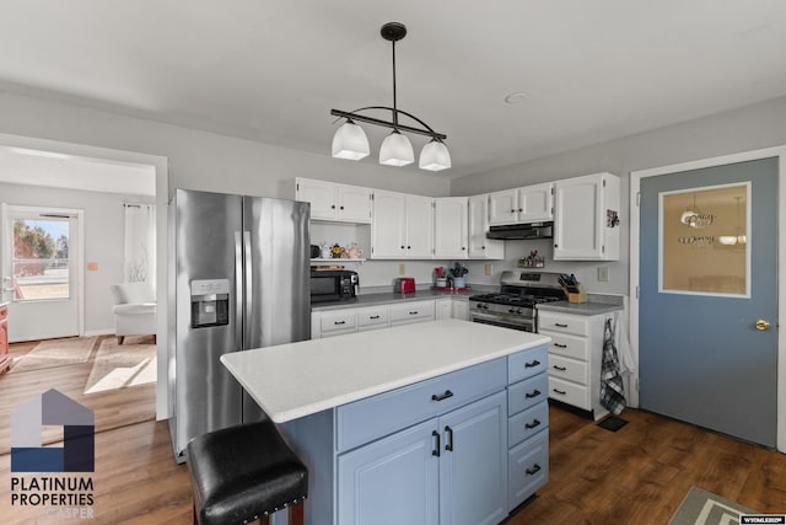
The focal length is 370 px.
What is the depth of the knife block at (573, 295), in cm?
353.9
